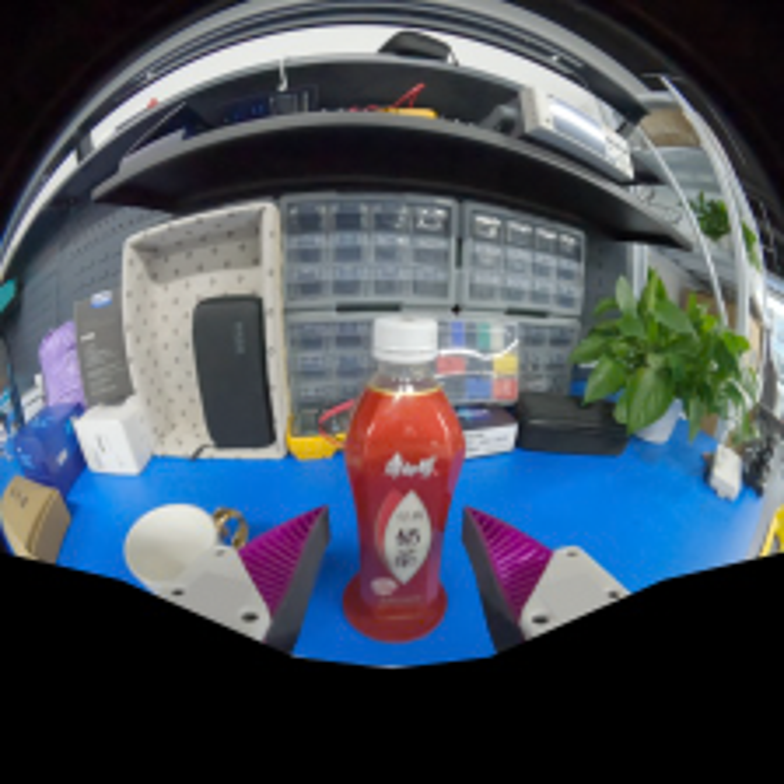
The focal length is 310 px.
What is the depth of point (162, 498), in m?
0.299
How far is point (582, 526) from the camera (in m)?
0.282
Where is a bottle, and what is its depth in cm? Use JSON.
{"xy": [404, 449], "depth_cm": 13.1}
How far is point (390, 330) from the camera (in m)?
0.130
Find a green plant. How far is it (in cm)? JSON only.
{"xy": [649, 344], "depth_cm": 34.0}
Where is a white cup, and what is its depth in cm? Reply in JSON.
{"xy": [166, 540], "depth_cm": 18.1}
